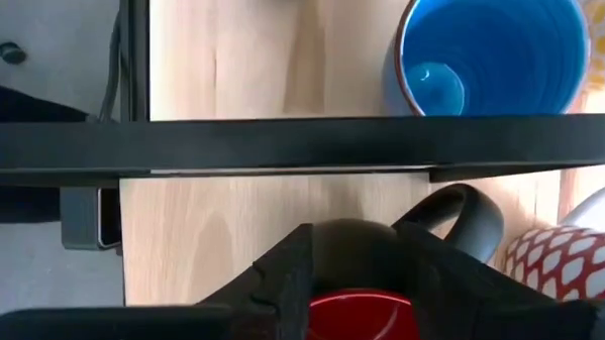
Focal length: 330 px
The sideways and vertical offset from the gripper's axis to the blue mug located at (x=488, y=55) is 85 millimetres right and 58 millimetres up.
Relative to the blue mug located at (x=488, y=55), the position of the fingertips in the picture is lower.
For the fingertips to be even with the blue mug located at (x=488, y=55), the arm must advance 117 millimetres.
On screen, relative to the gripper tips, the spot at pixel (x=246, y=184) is higher.
